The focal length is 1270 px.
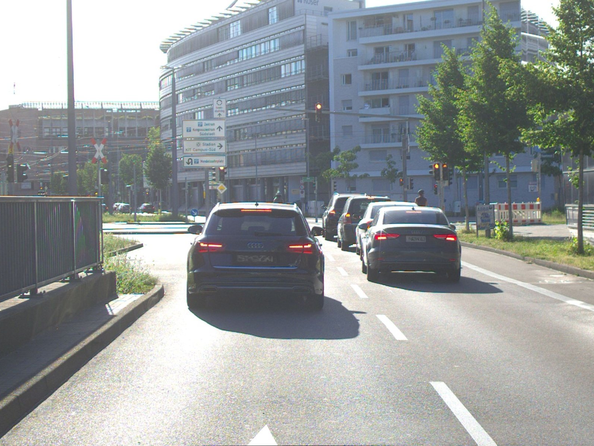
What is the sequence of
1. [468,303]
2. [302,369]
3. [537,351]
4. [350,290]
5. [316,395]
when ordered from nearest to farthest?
[316,395] → [302,369] → [537,351] → [468,303] → [350,290]

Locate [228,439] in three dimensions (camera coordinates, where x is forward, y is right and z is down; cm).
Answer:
(814, -44, 137)

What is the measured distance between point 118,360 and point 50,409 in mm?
2715

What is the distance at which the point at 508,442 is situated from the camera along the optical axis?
8197mm

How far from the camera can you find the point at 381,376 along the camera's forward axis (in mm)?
11065

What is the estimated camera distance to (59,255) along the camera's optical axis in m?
13.9

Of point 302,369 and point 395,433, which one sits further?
point 302,369

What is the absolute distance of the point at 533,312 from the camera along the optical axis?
17524 millimetres

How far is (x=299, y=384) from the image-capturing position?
1062 cm

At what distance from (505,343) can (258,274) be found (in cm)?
351

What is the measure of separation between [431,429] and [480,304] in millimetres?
10528

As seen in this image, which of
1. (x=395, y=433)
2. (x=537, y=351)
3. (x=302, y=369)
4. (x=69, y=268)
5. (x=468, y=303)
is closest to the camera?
(x=395, y=433)

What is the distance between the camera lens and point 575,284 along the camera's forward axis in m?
23.8

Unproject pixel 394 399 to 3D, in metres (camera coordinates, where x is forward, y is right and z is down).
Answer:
(9.88, 0.76, 1.36)

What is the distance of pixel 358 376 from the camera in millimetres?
11066

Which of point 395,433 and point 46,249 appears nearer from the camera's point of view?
point 395,433

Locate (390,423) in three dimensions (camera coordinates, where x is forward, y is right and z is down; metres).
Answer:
(8.92, 0.65, 1.40)

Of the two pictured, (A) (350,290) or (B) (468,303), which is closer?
(B) (468,303)

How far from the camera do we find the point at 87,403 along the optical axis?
31.0 ft

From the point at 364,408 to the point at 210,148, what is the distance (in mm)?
48814

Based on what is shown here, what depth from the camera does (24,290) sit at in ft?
39.4

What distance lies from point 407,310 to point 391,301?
1467 millimetres

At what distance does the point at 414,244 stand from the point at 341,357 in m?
10.9
